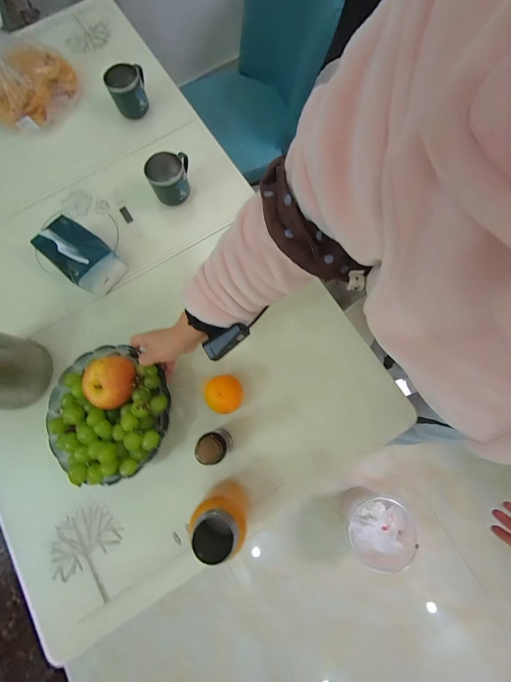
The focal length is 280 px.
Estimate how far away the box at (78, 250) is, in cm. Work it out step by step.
Edge pixels: (47, 225), (114, 287)
Actual span: about 18.7 cm
Span in pixels = sqrt((114 - 47)^2 + (287 - 225)^2) = 91 px
Depth = focal length * actual span / span in pixels = 280 * 18.7 / 91 = 57.5 cm
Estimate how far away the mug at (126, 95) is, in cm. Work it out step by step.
Edge pixels: (126, 63), (126, 119)
Actual span: about 13.4 cm
Span in pixels = 119 - 63 = 56 px
Depth = focal length * actual span / span in pixels = 280 * 13.4 / 56 = 67.0 cm
